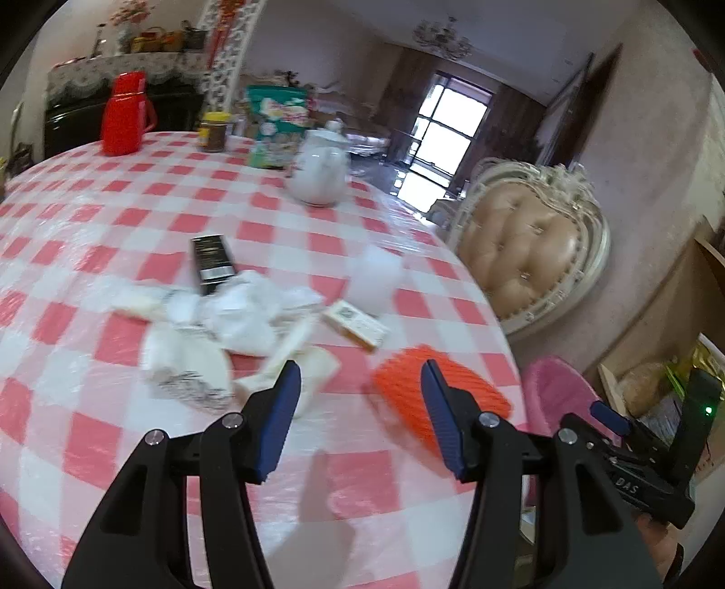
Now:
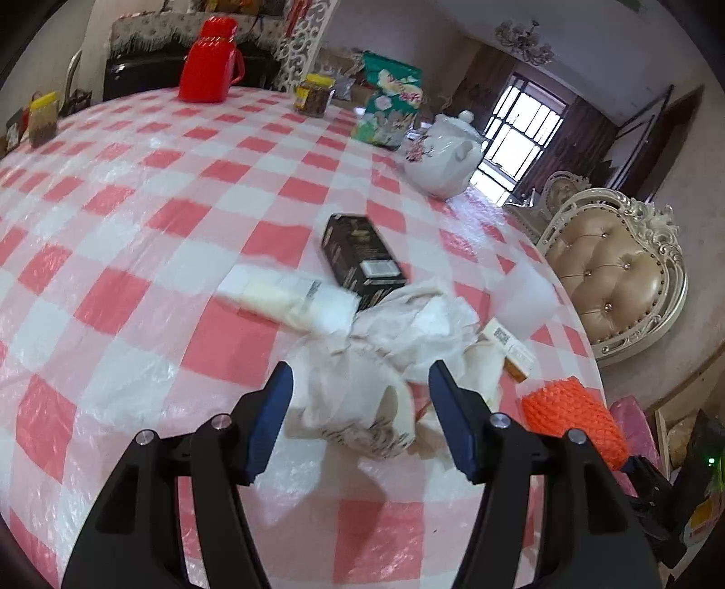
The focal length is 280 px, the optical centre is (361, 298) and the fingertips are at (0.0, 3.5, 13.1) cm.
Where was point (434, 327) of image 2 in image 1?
[228, 305]
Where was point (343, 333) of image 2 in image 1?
[186, 322]
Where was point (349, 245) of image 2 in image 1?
[199, 259]
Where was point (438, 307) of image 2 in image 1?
[237, 291]
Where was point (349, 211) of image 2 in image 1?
[214, 233]
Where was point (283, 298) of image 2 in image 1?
[148, 304]
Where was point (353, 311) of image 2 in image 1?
[194, 305]
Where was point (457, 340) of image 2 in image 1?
[252, 312]
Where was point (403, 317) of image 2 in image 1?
[213, 303]
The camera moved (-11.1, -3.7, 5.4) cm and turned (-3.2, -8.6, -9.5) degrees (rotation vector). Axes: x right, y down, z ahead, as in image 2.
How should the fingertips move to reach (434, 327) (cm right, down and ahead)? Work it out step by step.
In image 1: (228, 305)
Lens distortion: too large to triangulate
Depth by eye ~ 15.9 cm
Right of the camera = (x - centre x) * depth / focal length = (434 - 361) * 15.9 / 280 = 4.1 cm
Down from the camera = (y - centre y) * depth / focal length = (327 - 298) * 15.9 / 280 = 1.6 cm
Offset = (right, down, depth) - fingertips = (4.1, 1.6, 15.9) - (0.0, 3.5, 13.1) = (4.1, -1.9, 2.8) cm
Is that point where the fingertips would close? no
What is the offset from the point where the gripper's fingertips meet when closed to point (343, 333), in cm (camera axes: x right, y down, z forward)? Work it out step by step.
In image 1: (186, 322)
Lens distortion: too large to triangulate
Depth by eye ~ 17.8 cm
Right of the camera = (x - centre x) * depth / focal length = (343 - 361) * 17.8 / 280 = -1.1 cm
Down from the camera = (y - centre y) * depth / focal length = (333 - 298) * 17.8 / 280 = 2.2 cm
Offset = (right, down, depth) - fingertips = (-1.1, 2.2, 17.8) - (0.0, 3.5, 13.1) = (-1.1, -1.3, 4.7) cm
Is that point where the fingertips would close? no
